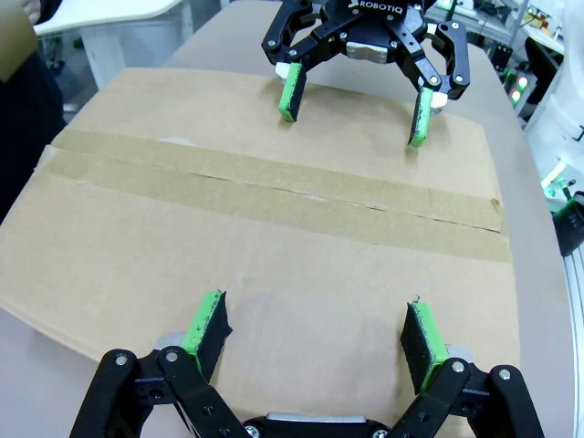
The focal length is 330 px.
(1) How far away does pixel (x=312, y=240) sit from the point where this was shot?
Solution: approximately 0.170 m
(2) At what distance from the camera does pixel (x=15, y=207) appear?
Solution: approximately 0.177 m
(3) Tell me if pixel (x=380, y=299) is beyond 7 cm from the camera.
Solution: yes
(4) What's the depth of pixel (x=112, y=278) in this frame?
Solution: approximately 0.155 m
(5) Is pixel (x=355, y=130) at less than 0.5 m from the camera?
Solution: yes
